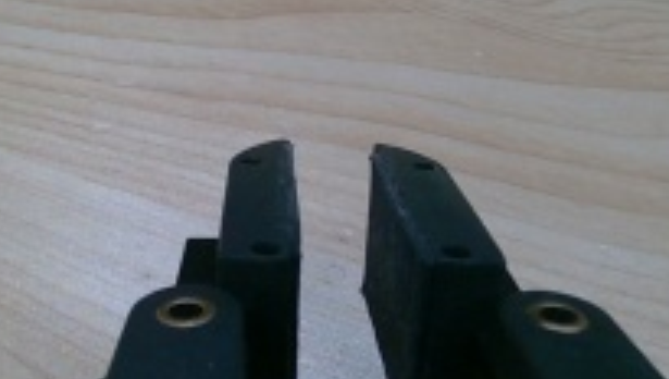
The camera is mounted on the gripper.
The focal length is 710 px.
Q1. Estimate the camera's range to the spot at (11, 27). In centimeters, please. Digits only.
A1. 19.4

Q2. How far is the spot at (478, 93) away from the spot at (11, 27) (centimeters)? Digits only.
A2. 13.1

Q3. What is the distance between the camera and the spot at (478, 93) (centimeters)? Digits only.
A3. 18.7

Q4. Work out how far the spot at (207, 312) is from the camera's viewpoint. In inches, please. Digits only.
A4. 2.8

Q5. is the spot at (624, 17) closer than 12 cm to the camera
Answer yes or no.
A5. no

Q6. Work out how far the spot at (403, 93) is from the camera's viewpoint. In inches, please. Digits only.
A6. 7.3

